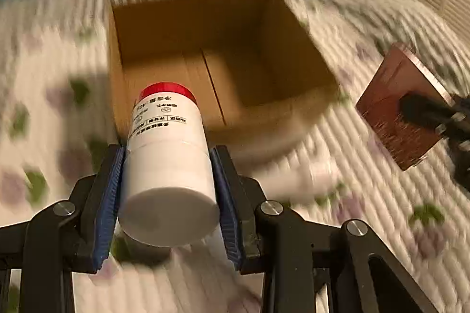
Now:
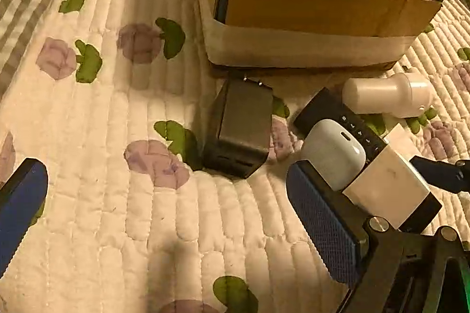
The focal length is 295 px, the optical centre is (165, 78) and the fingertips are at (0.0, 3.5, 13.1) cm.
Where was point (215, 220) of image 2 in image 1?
[139, 300]
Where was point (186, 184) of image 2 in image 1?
[115, 276]
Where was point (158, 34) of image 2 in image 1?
[87, 150]
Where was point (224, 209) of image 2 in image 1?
[144, 291]
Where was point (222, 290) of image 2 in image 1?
out of view
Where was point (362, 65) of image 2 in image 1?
[265, 156]
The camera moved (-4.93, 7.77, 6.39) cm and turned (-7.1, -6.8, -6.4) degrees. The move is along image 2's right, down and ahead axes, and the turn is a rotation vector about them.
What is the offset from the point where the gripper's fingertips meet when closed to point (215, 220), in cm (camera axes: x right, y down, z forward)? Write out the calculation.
Same point in image 1: (139, 300)
Lens distortion: too large to triangulate
Depth ~ 16.5 cm
Right of the camera ~ 3.1 cm
Down from the camera ~ 8.7 cm
Offset = (right, down, depth) - fingertips = (3.1, 8.7, 16.5) - (0.0, 3.5, 13.1) = (3.1, 5.2, 3.4) cm
Is that point where the fingertips would close? no
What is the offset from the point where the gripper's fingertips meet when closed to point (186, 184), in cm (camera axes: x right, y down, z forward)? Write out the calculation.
Same point in image 1: (115, 276)
Lens distortion: too large to triangulate
Depth ~ 18.1 cm
Right of the camera ~ 1.3 cm
Down from the camera ~ 6.8 cm
Offset = (right, down, depth) - fingertips = (1.3, 6.8, 18.1) - (0.0, 3.5, 13.1) = (1.3, 3.3, 5.0) cm
Is that point where the fingertips would close? no
